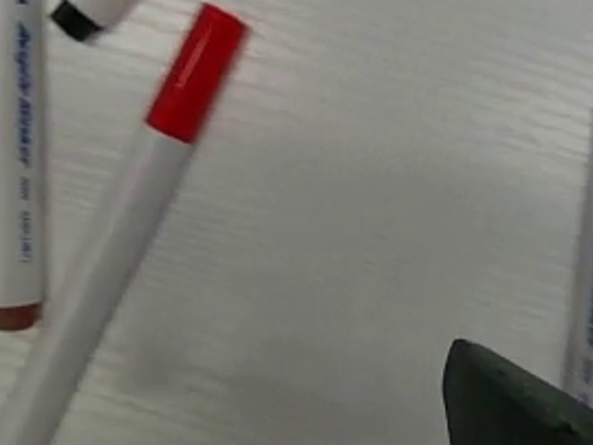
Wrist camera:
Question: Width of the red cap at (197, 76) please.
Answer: 1.2 cm.

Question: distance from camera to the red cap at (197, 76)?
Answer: 19.4 cm.

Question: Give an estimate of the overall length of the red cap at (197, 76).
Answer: 3.0 cm.

